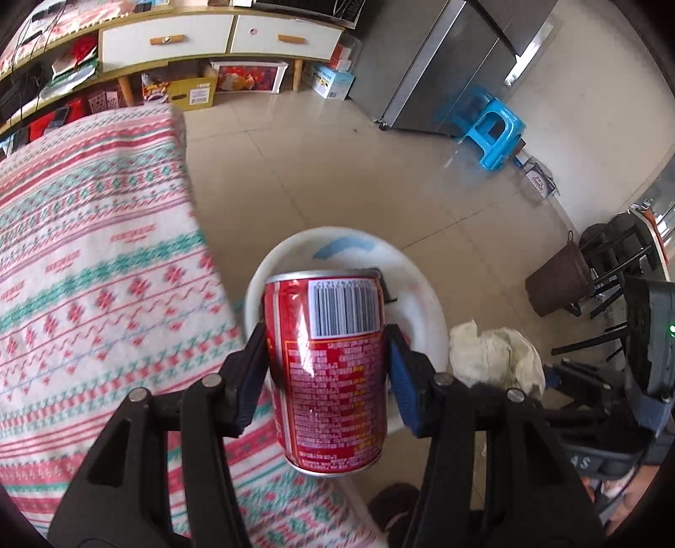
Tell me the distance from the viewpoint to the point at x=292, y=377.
88 millimetres.

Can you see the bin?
Yes.

